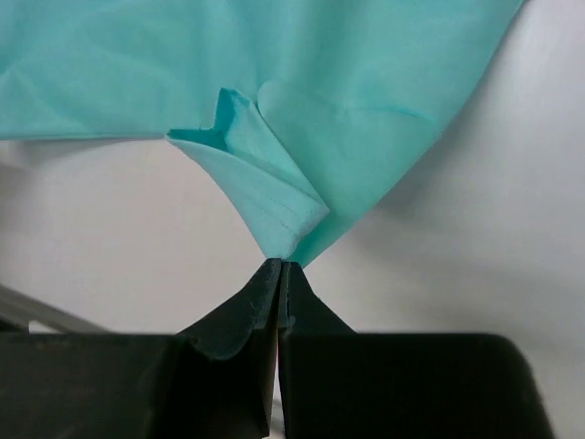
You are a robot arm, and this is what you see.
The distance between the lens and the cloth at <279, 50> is 11.8 inches.
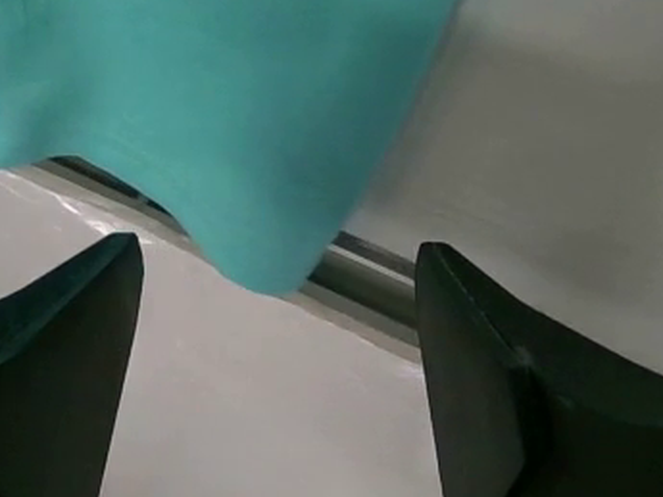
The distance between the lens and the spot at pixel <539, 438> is 3.2 inches.
